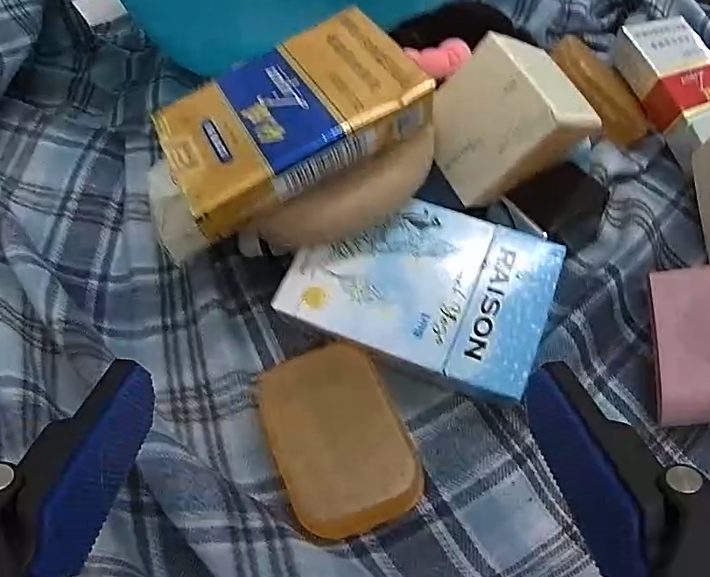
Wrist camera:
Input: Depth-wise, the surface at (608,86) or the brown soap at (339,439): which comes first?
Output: brown soap at (339,439)
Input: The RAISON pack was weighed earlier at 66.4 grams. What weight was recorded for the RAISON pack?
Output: 66.4 grams
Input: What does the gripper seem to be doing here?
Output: It seems to be reaching down to pick an item out of a pile of soap bars and small packs.
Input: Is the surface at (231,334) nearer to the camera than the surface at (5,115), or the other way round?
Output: surface at (231,334)
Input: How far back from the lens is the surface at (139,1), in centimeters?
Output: 22.8
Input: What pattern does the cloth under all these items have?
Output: plaid checks
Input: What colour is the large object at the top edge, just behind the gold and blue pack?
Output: Teal
